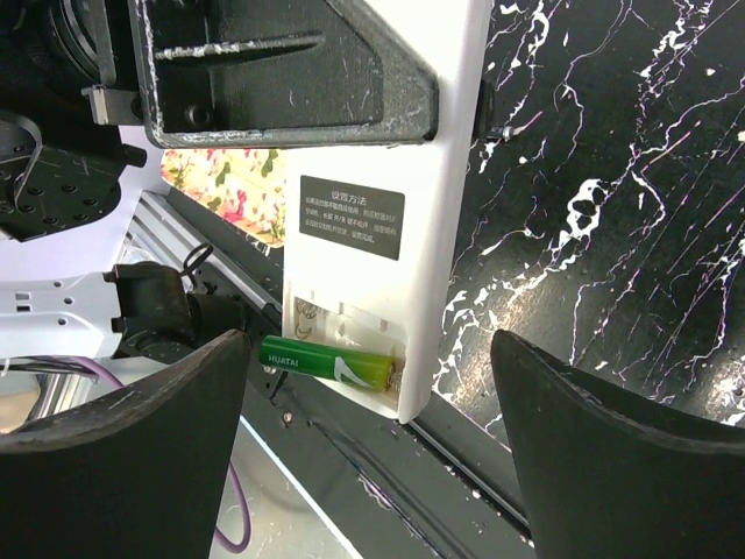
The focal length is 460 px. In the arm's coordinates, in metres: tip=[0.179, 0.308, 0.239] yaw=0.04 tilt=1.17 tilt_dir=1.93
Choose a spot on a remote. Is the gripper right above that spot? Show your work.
Remote: at (378, 210)
Where the gripper would land: (371, 343)
Offset right in the image ~ 0.025 m
Offset up in the image ~ 0.031 m
Image right, in the arm's axes = (cos(yaw), sin(yaw)) = (cos(0.04), sin(0.04)) = (0.999, 0.040)
Image up, in the arm's axes = (-sin(yaw), cos(yaw)) = (-0.040, 0.999)
Move = offset right * image right + offset up * image up = 0.025 * (0.999, 0.040) + 0.031 * (-0.040, 0.999) = (0.024, 0.032) m
New position = tip + move = (0.179, 0.308) + (0.024, 0.032) = (0.203, 0.340) m
Distance to move = sqrt(0.024**2 + 0.032**2) = 0.040 m
Lined up (within 0.02 m)? 0.040 >= 0.02, so no
